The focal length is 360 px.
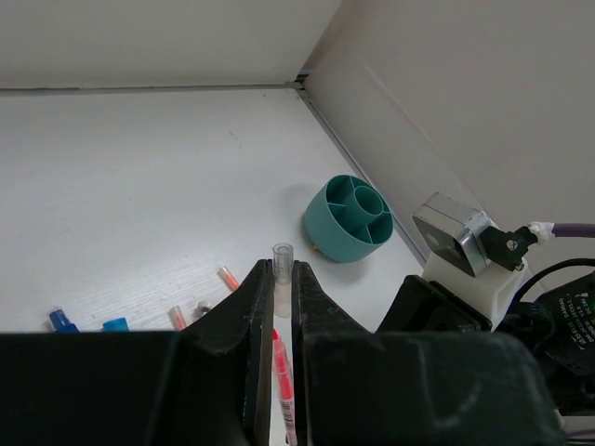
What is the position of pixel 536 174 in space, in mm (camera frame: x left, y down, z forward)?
(-446, -102, 678)

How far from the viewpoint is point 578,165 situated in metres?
0.631

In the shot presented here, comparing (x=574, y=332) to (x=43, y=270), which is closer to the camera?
(x=574, y=332)

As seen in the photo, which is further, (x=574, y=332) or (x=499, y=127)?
(x=499, y=127)

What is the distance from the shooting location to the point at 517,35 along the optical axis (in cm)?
63.9

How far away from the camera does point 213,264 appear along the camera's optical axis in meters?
0.551

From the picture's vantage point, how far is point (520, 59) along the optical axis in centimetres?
64.6

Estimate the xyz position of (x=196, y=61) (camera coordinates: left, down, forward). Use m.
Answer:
(0.201, -0.323, 0.701)

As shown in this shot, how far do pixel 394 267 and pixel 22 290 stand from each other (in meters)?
0.617

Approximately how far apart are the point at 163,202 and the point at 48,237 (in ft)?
0.525

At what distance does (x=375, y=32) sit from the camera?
822 millimetres

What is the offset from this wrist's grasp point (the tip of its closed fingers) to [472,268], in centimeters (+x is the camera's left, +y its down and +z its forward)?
(-10.5, 0.7, 5.8)

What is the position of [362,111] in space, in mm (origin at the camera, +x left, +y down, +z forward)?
(-153, -290, 898)

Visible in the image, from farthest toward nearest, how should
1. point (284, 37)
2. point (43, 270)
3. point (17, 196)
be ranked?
1. point (284, 37)
2. point (17, 196)
3. point (43, 270)

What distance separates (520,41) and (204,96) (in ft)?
1.962

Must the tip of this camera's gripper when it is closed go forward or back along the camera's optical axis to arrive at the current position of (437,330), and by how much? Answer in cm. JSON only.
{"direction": "forward", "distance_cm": 6.2}

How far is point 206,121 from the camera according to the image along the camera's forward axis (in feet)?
2.311

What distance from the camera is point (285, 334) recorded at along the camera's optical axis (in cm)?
55.2

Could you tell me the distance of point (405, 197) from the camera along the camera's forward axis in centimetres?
87.6

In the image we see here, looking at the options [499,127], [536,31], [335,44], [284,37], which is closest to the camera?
[536,31]

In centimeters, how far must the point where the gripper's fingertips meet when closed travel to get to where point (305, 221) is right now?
52.1

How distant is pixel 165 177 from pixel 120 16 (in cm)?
24.6

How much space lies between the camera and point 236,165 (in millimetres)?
681

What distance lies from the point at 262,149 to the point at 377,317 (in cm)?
39.8

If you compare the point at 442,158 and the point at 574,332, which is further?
the point at 442,158

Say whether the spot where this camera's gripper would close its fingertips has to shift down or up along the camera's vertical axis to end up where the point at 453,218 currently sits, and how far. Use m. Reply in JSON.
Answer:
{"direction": "up", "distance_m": 0.022}

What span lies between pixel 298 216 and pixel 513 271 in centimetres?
51.0
